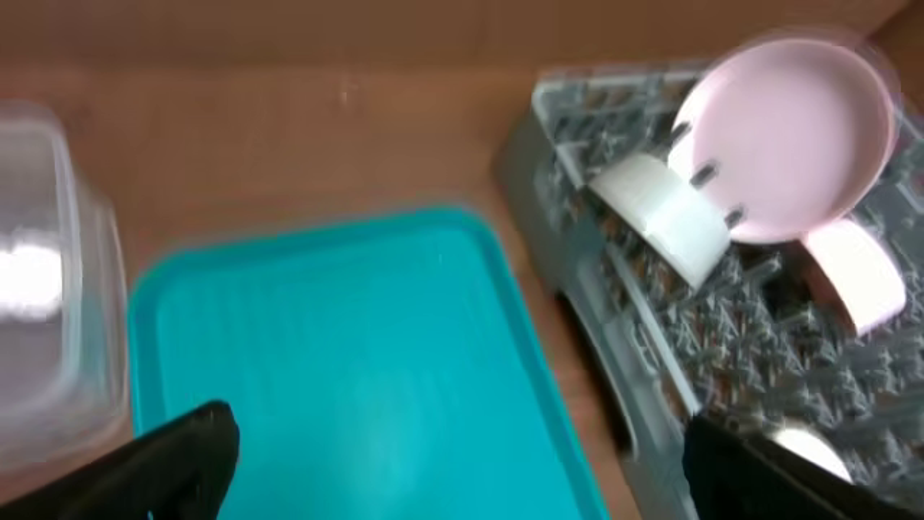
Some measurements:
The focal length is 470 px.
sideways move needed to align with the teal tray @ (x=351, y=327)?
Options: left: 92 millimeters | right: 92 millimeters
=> left: 92 millimeters
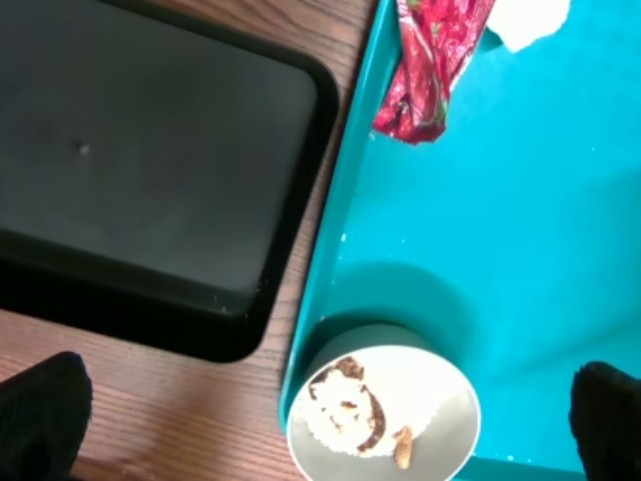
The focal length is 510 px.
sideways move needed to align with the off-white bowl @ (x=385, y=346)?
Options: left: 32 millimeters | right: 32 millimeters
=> right: 32 millimeters
